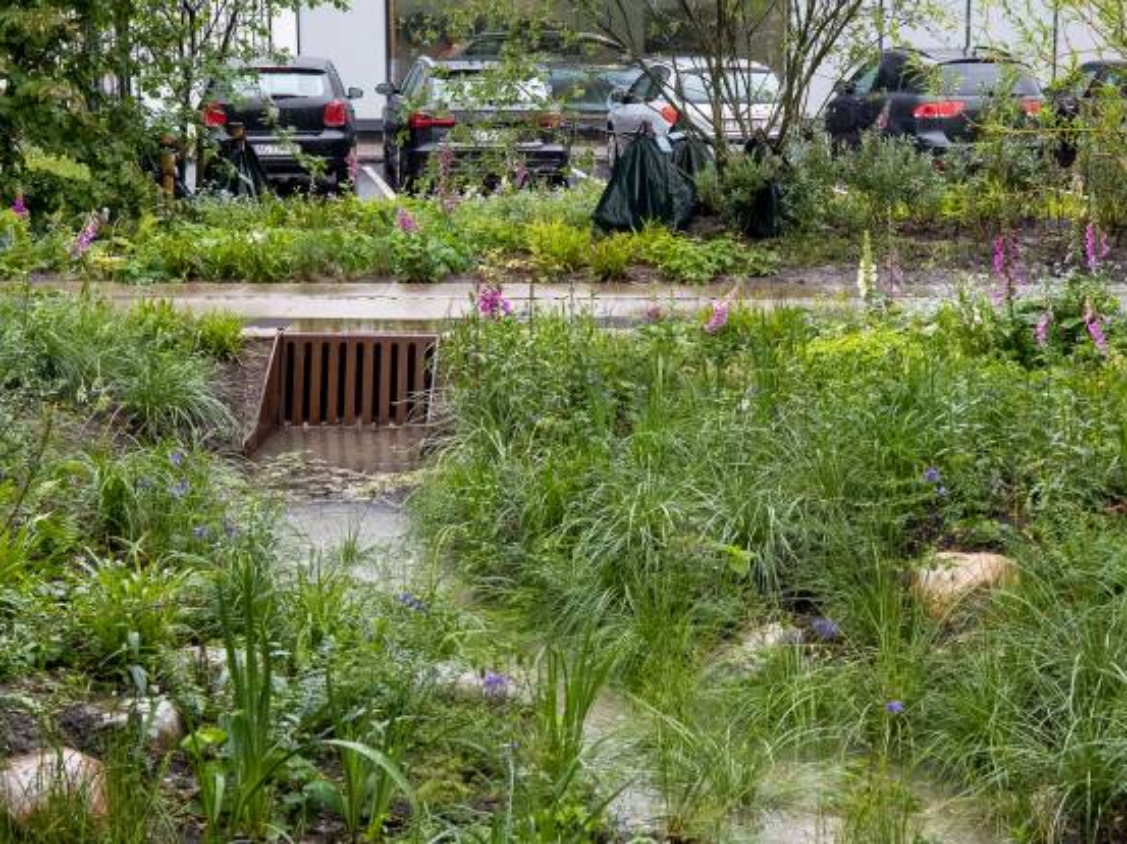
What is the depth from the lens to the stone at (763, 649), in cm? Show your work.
Edge pixels: (716, 674), (793, 625)
Physical size parallel to the image plane ≈ 25.2 cm
Apparent size = √((793 − 716)² + (674 − 625)²) = 91 px
Focal length ≈ 2060 px
Depth = focal length × physical size / apparent size = 2060 × 25.2 / 91 = 570.5 cm
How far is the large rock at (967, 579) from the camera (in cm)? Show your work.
Edge pixels: (924, 603), (1010, 558)
Physical size parallel to the image plane ≈ 27.7 cm
Apparent size = √((1010 − 924)² + (603 − 558)²) = 97 px
Depth = focal length × physical size / apparent size = 2060 × 27.7 / 97 = 588.3 cm
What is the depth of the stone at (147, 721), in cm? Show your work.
Edge pixels: (100, 712), (177, 740)
Physical size parallel to the image plane ≈ 18.5 cm
Apparent size = √((177 − 100)² + (740 − 712)²) = 82 px
Depth = focal length × physical size / apparent size = 2060 × 18.5 / 82 = 464.8 cm
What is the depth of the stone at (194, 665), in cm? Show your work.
Edge pixels: (170, 668), (227, 668)
Physical size parallel to the image plane ≈ 13.9 cm
Apparent size = 227 − 170 = 57 px
Depth = focal length × physical size / apparent size = 2060 × 13.9 / 57 = 502.4 cm
